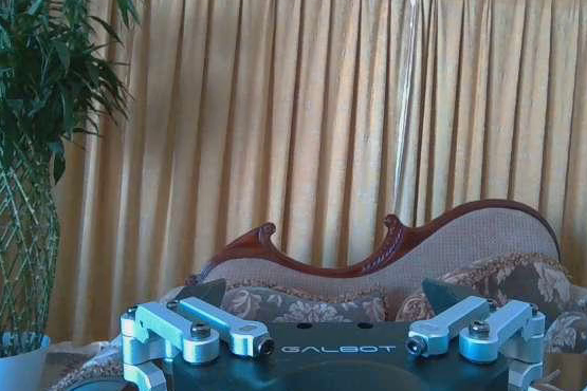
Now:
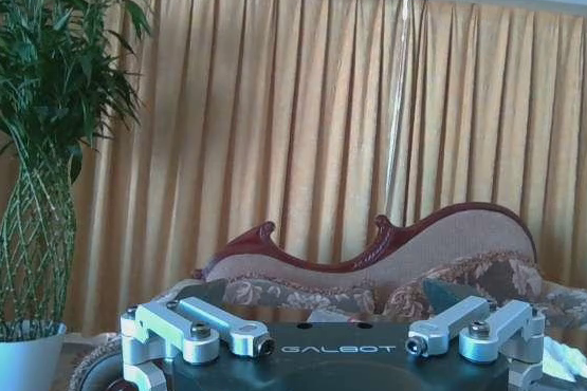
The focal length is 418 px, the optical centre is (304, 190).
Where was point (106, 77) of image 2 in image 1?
[88, 67]
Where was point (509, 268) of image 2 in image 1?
[534, 273]
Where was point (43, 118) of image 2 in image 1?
[19, 113]
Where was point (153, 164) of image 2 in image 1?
[146, 162]
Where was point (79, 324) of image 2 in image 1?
[69, 333]
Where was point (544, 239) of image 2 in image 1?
[564, 238]
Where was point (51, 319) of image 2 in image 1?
[33, 332]
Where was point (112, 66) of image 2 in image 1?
[96, 55]
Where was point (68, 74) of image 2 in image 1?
[45, 64]
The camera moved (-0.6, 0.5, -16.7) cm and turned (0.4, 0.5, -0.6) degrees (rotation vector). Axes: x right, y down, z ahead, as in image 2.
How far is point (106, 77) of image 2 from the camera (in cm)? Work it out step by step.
Same point in image 1: (88, 67)
Lens distortion: small
Without the rotation = (88, 67) rotated by (-0.4, -0.5, 0.6) degrees = (85, 67)
Parallax in x = 85 − 106 = -21 px
Pixels from centre = 85 − 304 = -219 px
Depth = (focal length × move right − pixels from centre × move ahead) ÷ parallax = (418 × (-0.6) − (-219) × (-16.7)) ÷ (-21) = (-250.8 − 3657.3) ÷ (-21) = -3908.1 ÷ (-21) = 186.1 cm
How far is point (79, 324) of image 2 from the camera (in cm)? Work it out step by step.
Same point in image 1: (69, 333)
Lens distortion: small
Without the rotation = (69, 333) rotated by (-0.4, -0.5, 0.6) degrees = (62, 334)
Parallax in x = 62 − 79 = -17 px
Pixels from centre = 62 − 304 = -242 px
Depth = (focal length × move right − pixels from centre × move ahead) ÷ parallax = (418 × (-0.6) − (-242) × (-16.7)) ÷ (-17) = (-250.8 − 4041.4) ÷ (-17) = -4292.2 ÷ (-17) = 252.5 cm
